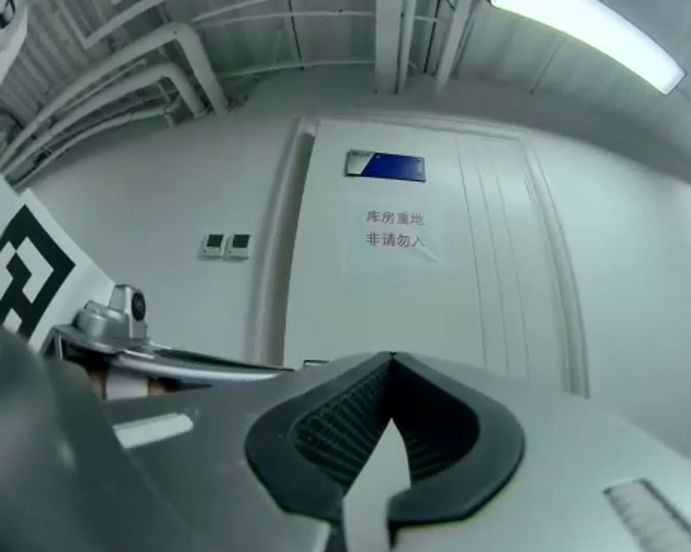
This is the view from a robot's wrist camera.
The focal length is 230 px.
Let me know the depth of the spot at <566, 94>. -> 0.713 m
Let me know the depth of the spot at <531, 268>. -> 0.601 m
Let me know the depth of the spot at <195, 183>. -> 0.849 m
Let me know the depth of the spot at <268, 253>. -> 0.712 m
